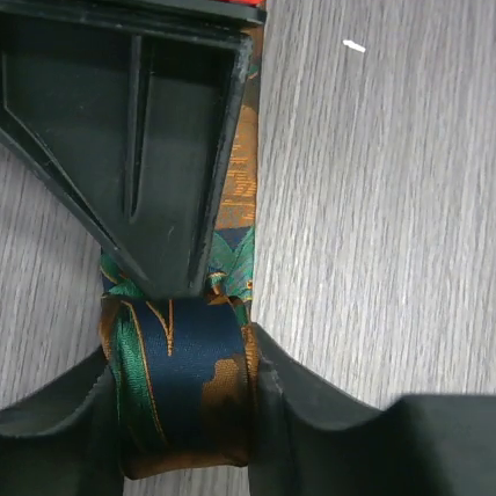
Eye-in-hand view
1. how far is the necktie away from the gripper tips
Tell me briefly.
About 4.3 centimeters straight-line.
